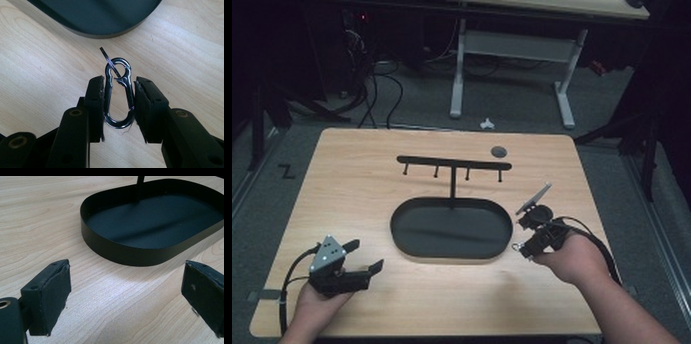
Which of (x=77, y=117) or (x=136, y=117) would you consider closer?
(x=77, y=117)

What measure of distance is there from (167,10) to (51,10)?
13.9cm

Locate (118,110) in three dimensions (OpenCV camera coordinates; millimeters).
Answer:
(9, 34, 200)

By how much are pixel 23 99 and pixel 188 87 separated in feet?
0.706

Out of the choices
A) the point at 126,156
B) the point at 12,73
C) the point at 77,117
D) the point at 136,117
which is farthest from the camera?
the point at 126,156

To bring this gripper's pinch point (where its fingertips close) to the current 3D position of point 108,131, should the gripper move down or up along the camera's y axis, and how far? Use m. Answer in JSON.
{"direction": "down", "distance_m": 0.057}

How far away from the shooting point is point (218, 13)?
18.8cm

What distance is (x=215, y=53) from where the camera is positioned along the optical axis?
0.639 feet

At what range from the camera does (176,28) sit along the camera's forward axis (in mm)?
189

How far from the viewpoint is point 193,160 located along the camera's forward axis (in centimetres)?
4.9

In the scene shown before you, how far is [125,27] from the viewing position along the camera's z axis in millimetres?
185

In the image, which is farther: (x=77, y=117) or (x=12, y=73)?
(x=12, y=73)

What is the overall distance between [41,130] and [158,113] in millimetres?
176

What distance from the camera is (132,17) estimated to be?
184 millimetres

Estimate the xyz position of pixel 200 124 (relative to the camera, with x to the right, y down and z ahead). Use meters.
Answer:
(0.038, 0.017, 0.066)

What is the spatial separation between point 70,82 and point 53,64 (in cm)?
3.2

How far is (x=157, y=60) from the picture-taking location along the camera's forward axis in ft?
0.634

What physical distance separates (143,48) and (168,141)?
0.140 m

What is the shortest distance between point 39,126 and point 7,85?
0.220 feet

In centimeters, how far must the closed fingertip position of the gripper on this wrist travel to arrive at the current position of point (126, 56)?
8.9

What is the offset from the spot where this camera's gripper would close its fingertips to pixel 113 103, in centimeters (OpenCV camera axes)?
(-0.3, 1.9, 8.6)

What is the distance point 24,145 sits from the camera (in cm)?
5.4

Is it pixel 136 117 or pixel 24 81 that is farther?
pixel 24 81

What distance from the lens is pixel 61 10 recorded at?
180mm

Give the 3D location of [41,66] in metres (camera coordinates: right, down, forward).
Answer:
(-0.089, -0.022, 0.189)

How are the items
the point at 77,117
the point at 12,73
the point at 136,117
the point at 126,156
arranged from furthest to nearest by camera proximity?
1. the point at 126,156
2. the point at 12,73
3. the point at 136,117
4. the point at 77,117

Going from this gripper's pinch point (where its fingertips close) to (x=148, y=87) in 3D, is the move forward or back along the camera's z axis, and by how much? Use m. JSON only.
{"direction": "back", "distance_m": 0.022}
